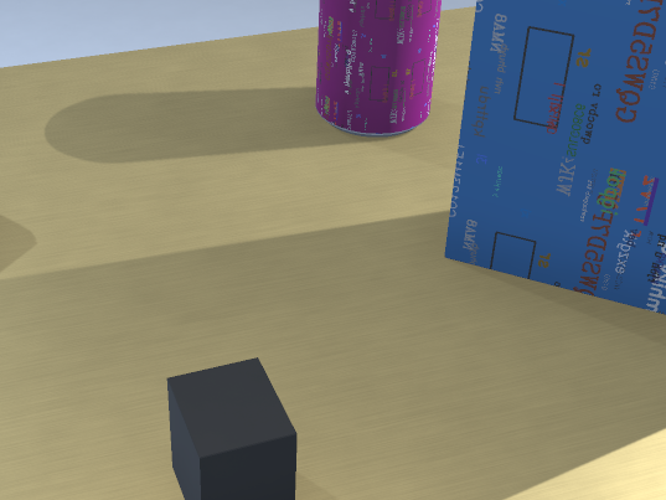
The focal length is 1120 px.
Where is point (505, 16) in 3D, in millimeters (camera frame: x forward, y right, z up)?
(514, 79, 106)

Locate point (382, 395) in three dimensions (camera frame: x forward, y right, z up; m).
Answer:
(0.514, 0.023, -0.067)

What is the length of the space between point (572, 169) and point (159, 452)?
9.35 inches

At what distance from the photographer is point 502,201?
0.57m

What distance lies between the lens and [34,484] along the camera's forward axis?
0.46m

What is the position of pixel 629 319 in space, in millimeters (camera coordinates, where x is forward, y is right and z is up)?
(567, 148, -35)

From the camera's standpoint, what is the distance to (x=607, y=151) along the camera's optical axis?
533 mm

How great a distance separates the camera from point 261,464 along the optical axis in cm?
42.2

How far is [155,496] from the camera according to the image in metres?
0.46

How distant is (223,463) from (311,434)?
8.4cm

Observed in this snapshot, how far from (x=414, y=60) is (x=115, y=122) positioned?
0.632ft

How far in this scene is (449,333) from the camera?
0.55 meters

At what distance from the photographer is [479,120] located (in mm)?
549

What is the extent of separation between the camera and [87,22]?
256.8cm

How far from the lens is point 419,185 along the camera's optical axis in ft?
2.16
